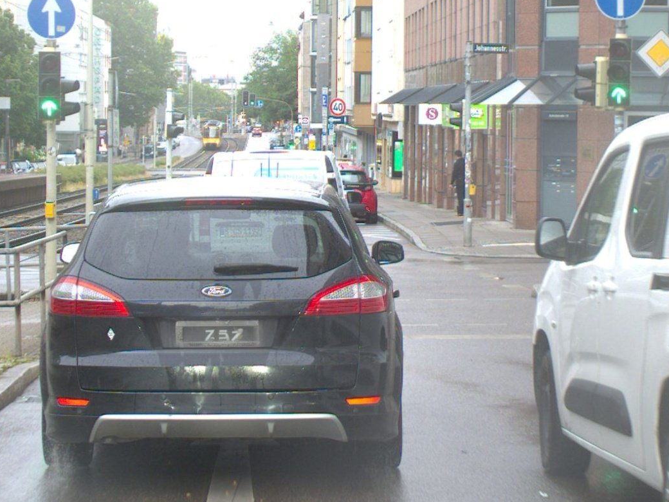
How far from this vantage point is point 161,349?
32.8 ft

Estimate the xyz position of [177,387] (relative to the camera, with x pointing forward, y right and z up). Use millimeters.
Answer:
(9958, -708, -612)

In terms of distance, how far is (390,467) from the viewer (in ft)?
33.2

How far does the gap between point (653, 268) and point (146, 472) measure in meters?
2.55

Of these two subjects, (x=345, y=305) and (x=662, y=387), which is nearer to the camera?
(x=662, y=387)

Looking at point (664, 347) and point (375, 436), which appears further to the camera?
point (375, 436)

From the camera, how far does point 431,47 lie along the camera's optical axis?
7892 cm

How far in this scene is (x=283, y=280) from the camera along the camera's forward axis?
9.96 m

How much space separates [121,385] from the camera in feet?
32.8

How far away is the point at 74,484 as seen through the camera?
34.3 ft

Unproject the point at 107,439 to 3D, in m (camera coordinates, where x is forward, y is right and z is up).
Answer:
(10.00, -1.03, -0.85)

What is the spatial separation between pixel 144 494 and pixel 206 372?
622mm

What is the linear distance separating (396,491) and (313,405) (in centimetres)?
68

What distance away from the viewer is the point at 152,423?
997 cm

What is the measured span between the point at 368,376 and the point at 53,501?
1541 millimetres

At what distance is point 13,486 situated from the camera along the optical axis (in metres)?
10.2

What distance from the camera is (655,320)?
349 inches

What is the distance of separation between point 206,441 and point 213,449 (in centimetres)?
49

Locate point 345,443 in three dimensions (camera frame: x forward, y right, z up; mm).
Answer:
(10068, 51, -870)

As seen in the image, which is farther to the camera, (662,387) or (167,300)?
(167,300)

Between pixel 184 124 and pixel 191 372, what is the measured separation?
1347 inches
